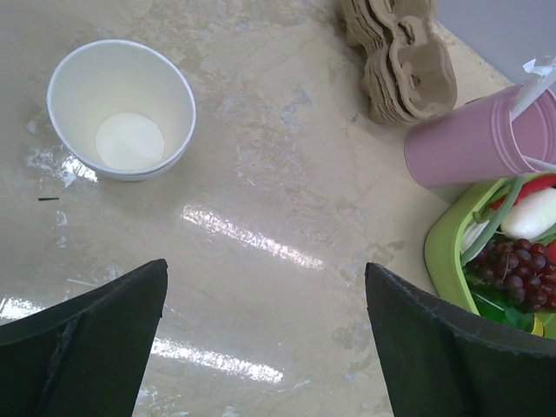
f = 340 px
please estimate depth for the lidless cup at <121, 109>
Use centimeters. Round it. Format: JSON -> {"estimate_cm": 31}
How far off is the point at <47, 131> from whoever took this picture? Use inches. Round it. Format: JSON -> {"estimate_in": 13}
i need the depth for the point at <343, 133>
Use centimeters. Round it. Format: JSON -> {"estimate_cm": 46}
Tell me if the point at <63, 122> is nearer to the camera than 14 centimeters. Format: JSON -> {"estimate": false}
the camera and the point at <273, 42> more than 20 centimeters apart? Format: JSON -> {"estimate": true}
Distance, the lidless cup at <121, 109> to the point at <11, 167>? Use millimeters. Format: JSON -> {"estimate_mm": 116}
